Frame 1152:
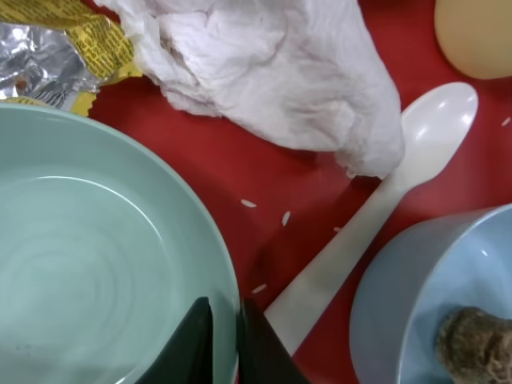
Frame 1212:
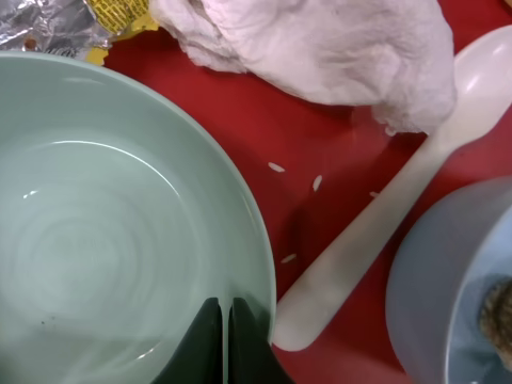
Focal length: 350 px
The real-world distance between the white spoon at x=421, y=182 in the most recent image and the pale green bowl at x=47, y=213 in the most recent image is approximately 14 cm.
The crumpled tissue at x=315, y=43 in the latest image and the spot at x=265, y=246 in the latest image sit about 7 cm from each other.
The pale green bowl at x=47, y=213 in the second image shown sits 11 cm from the camera.
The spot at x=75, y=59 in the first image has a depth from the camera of 11 cm.
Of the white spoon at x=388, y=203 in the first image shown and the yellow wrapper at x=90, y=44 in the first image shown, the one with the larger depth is the white spoon.
